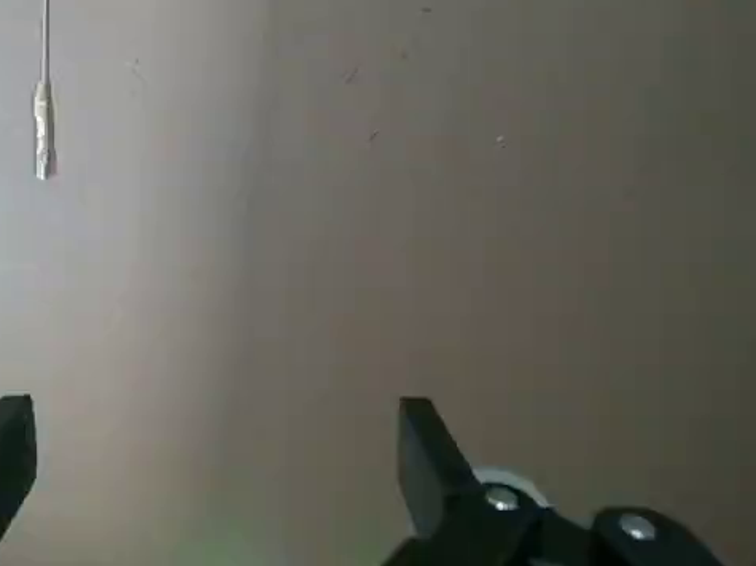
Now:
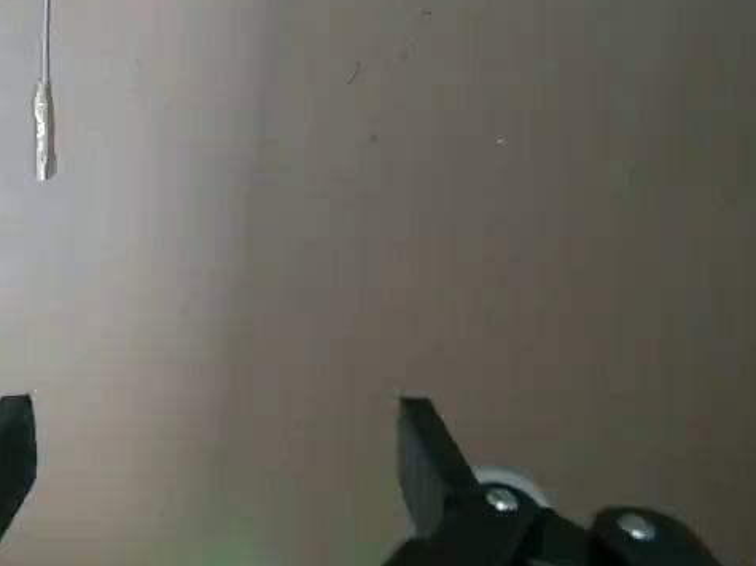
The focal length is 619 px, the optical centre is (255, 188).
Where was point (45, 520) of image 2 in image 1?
[45, 519]
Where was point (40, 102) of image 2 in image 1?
[40, 102]
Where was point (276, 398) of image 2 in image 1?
[275, 397]
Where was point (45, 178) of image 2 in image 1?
[45, 179]
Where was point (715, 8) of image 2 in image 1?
[714, 9]
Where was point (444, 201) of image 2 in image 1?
[443, 201]
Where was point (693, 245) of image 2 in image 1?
[691, 245]
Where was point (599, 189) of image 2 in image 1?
[598, 190]
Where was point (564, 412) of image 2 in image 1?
[562, 412]
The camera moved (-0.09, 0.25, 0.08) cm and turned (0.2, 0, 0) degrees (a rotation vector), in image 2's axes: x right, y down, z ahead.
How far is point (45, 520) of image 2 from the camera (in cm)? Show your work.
Match in image 1: (45, 519)
Lens distortion: small
With the camera's turn undone = (45, 519) rotated by (-0.2, 0, 0) degrees = (45, 522)
Disparity in y = 522 - 520 = 2 px, too small to triangulate
Depth by eye ≈ 64.1 cm
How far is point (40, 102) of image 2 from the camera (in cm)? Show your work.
Match in image 1: (40, 102)
Lens distortion: small
With the camera's turn undone = (40, 102) rotated by (-0.2, 0, 0) degrees = (40, 104)
Disparity in y = 104 - 102 = 2 px, too small to triangulate
Depth by eye ≈ 56.6 cm
